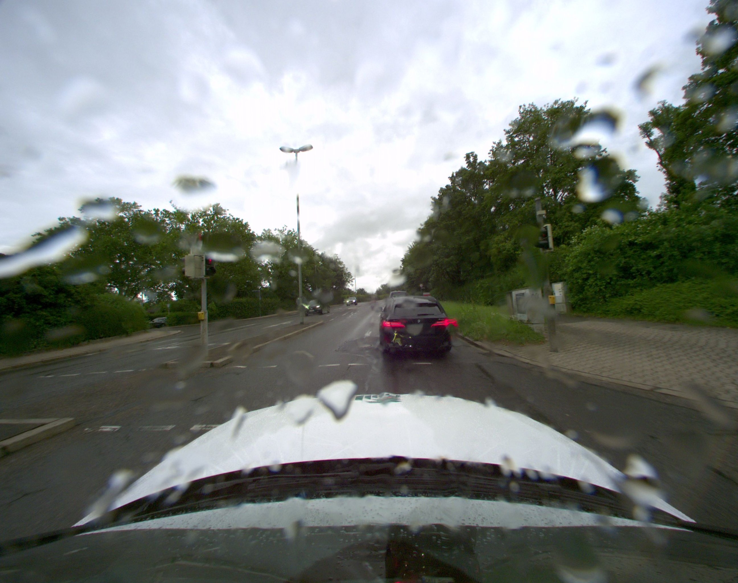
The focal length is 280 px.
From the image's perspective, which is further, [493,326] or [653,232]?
[653,232]

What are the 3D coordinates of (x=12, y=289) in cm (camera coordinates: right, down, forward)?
(-1403, -4, 1071)

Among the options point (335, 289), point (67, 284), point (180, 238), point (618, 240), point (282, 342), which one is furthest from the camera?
point (335, 289)

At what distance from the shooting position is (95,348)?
455 inches

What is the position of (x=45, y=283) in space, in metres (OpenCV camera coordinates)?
(-13.91, -0.25, 11.69)

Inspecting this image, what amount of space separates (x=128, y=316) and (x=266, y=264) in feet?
92.8

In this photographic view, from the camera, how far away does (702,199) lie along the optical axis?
11.8m

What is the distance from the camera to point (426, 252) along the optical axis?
31.6 metres

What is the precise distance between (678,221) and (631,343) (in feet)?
25.6

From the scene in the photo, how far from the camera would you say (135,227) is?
32918 mm

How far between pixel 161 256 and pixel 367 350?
31.8 metres

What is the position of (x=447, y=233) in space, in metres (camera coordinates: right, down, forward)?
(8.45, -6.35, 31.72)

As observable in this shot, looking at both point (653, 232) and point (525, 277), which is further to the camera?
point (525, 277)

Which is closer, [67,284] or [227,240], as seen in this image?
[67,284]

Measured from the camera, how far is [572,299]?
1229cm

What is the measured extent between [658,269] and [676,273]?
0.62 metres

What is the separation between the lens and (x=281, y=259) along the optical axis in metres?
44.6

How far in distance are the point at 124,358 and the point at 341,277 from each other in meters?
57.0

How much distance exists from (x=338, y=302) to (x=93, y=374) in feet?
199

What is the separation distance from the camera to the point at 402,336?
6.18 m

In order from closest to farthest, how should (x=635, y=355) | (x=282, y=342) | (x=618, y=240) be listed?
(x=635, y=355), (x=282, y=342), (x=618, y=240)

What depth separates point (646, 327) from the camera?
25.8 feet

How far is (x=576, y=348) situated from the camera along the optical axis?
6367 mm
